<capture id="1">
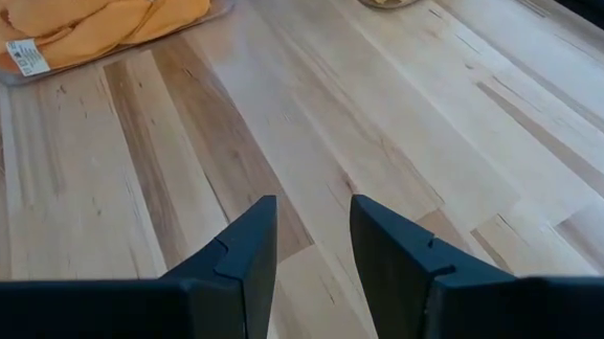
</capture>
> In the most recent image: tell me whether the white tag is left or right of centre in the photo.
left
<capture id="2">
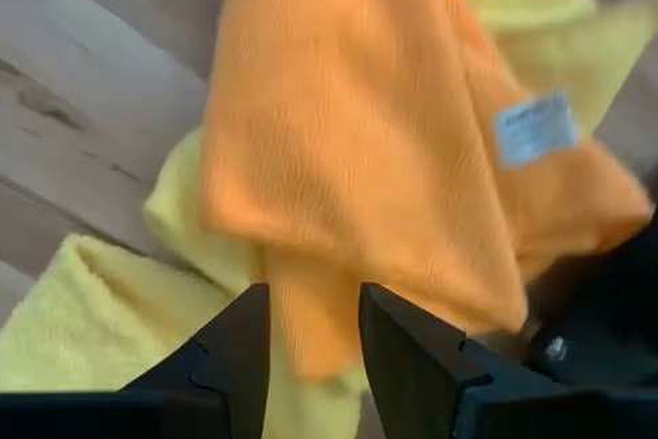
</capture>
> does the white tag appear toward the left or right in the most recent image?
right
